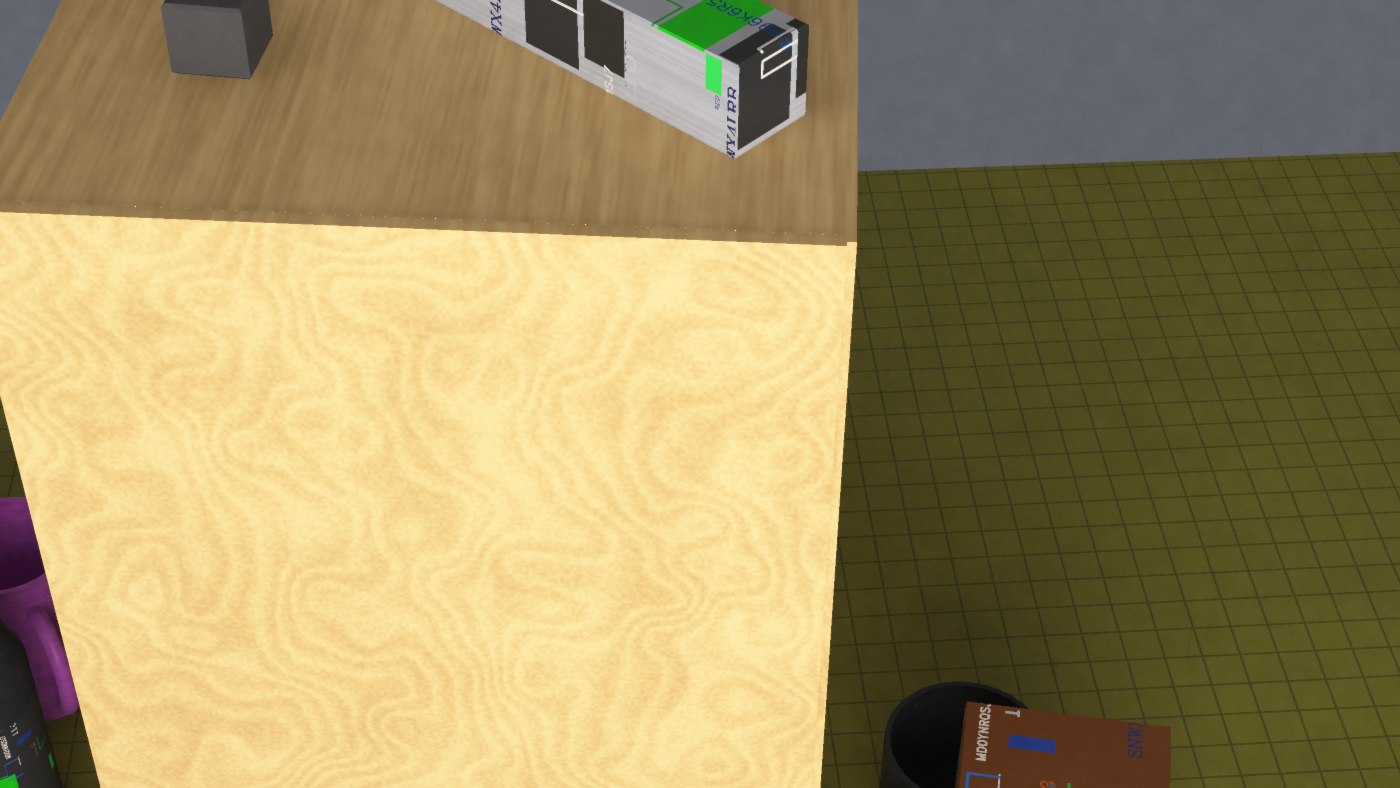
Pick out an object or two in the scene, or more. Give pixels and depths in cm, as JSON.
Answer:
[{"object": "cube", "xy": [216, 36], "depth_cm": 85.7}]

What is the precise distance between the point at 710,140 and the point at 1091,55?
2237 millimetres

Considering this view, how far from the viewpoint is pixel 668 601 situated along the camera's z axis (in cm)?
91.5

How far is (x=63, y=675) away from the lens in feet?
4.039

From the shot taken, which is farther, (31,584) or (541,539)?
(31,584)

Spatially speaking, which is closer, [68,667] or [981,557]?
[68,667]

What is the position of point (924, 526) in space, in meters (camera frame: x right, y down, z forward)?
(0.141, 0.083, 1.422)

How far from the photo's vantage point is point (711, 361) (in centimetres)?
83.1

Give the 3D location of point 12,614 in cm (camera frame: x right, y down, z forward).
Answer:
(-37.4, 12.0, 123.6)

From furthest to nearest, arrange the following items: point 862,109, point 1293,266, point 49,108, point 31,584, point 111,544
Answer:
1. point 862,109
2. point 1293,266
3. point 31,584
4. point 111,544
5. point 49,108

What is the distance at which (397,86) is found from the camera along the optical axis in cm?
86.7

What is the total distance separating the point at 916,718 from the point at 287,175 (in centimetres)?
53.3

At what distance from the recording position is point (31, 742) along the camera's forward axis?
3.818ft

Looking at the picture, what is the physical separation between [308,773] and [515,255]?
0.310 m

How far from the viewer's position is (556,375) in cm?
83.9

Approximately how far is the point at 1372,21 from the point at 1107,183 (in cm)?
151.9

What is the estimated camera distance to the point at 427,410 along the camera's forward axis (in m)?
0.854

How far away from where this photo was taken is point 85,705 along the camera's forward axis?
977 millimetres
